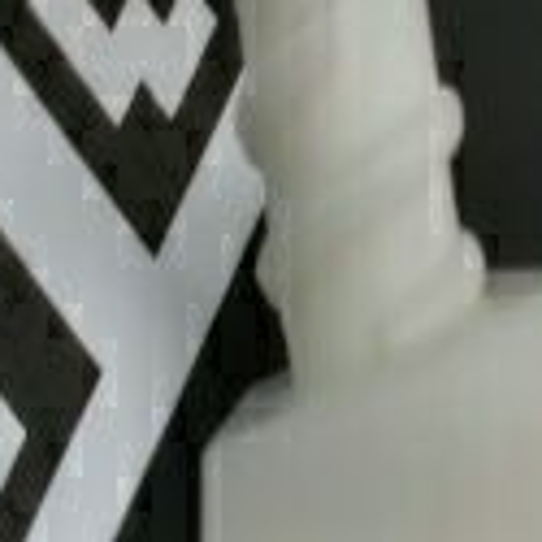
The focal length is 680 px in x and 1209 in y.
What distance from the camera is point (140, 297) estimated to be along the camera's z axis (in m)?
0.115

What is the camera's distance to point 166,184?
0.377 feet

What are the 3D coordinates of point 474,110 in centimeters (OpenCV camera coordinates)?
(3.5, -1.5, 11.5)

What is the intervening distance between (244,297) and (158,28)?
28 mm

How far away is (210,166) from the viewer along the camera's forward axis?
11.5 centimetres

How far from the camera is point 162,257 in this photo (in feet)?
0.377

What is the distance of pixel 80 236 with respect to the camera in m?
0.115

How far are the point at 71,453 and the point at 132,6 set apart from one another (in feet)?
0.138

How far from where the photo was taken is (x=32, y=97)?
0.116m

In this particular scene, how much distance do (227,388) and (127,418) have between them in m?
0.016

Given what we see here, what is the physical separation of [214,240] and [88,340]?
0.073 feet

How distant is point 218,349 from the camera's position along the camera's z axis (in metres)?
0.115

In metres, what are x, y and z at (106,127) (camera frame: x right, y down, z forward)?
(-0.027, -0.013, 0.115)

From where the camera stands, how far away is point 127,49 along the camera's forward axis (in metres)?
0.115

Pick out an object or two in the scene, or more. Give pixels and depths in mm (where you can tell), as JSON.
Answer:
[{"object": "marker board", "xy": [15, 158], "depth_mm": 116}, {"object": "leg", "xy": [383, 418]}]
